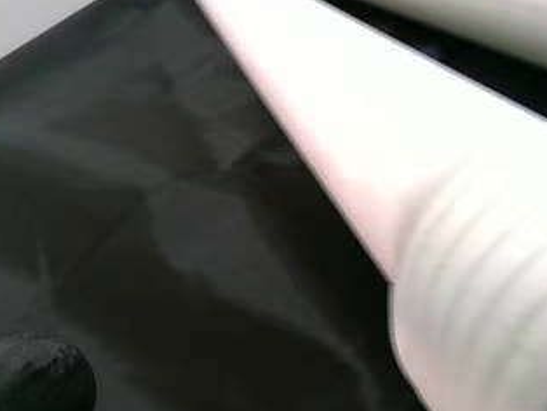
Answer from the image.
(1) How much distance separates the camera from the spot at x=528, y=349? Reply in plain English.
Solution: The spot at x=528, y=349 lies at roughly 0.072 m from the camera.
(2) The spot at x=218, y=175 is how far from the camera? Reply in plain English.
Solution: Looking through the camera, the spot at x=218, y=175 is about 0.253 m away.
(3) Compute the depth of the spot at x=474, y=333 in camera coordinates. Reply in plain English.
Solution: The range from the camera to the spot at x=474, y=333 is 0.079 m.
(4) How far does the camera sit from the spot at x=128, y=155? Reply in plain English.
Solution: The estimated depth of the spot at x=128, y=155 from the camera is 0.308 m.
